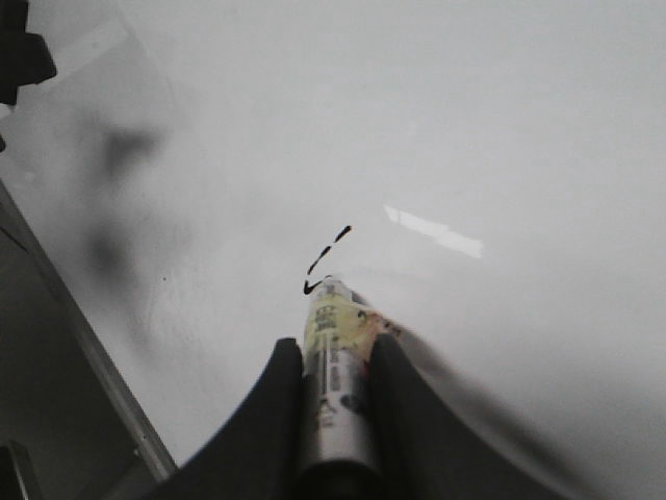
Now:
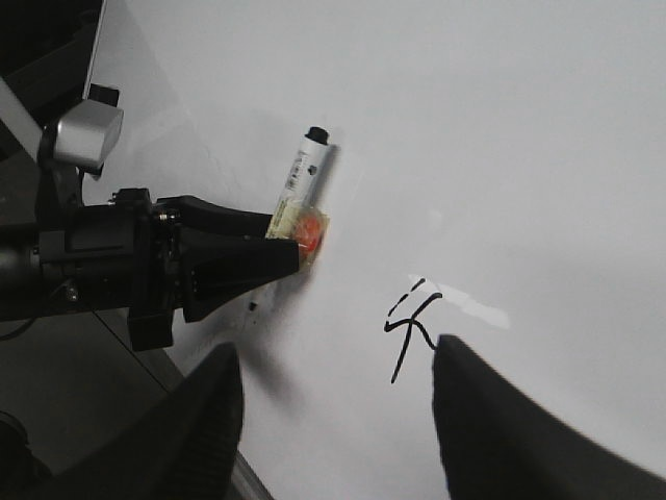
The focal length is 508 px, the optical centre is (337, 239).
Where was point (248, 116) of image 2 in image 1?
[152, 19]
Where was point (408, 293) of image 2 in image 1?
[331, 245]
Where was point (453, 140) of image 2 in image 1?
[388, 31]
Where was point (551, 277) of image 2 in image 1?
[513, 222]
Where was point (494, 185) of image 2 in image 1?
[441, 94]
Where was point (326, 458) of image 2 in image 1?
hidden
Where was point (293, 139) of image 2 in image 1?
[201, 45]
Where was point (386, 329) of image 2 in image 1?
[307, 290]
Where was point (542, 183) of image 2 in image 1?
[506, 87]
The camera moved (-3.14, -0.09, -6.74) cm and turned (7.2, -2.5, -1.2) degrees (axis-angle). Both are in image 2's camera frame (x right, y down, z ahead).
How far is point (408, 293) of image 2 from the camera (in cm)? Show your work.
Same point in image 1: (331, 245)
Lens distortion: small
Corrected for the turn = (331, 245) rotated by (-7.2, 2.5, 1.2) degrees = (352, 309)
Parallax in x = 352 - 408 = -56 px
Pixels from centre = 352 - 337 = 15 px
Depth = (focal length * move right - pixels from centre * move ahead) / parallax = (508 * (-3.14) - 15 * (-6.74)) / (-56) = (-1595.12 - (-101.1)) / (-56) = -1494.02 / (-56) = 26.7 cm
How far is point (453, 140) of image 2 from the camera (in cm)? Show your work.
Same point in image 1: (388, 31)
Lens distortion: small
Corrected for the turn = (388, 31) rotated by (-7.2, 2.5, 1.2) degrees = (411, 103)
Parallax in x = 411 - 453 = -42 px
Pixels from centre = 411 - 337 = 74 px
Depth = (focal length * move right - pixels from centre * move ahead) / parallax = (508 * (-3.14) - 74 * (-6.74)) / (-42) = (-1595.12 - (-498.76)) / (-42) = -1096.36 / (-42) = 26.1 cm
